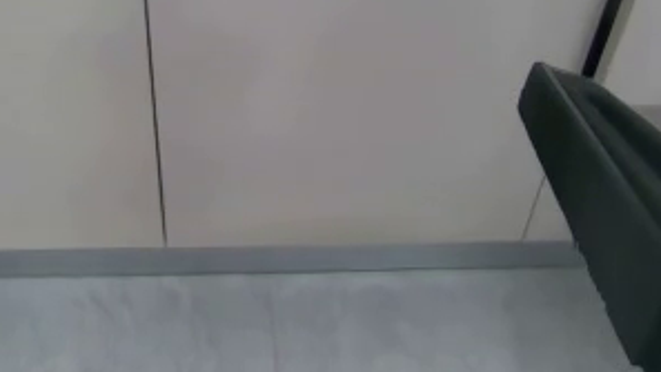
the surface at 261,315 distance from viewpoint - 34in
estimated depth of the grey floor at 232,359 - 33in
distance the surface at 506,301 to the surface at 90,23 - 23in
